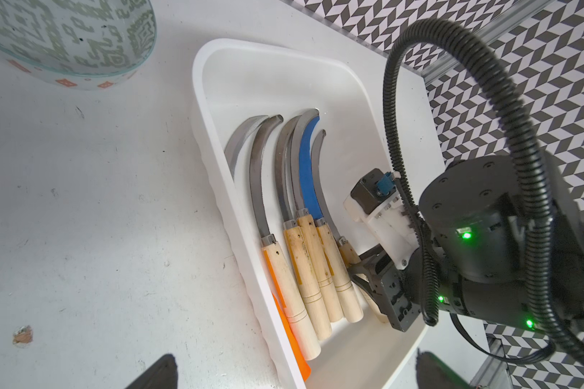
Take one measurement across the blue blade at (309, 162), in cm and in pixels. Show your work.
Actual span ≈ 12.7 cm
Edges: (308, 124), (311, 214)
Apparent span = √((311 - 308)² + (214 - 124)²) = 90 px
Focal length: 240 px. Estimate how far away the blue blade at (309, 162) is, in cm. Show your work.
Depth = focal length × actual span / apparent span = 240 × 12.7 / 90 = 33.9 cm
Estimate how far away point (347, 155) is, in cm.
39.1
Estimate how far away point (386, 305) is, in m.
0.253
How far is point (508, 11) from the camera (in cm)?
56.9
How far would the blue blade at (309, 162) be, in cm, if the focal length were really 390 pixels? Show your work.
Depth = focal length × actual span / apparent span = 390 × 12.7 / 90 = 55.0 cm
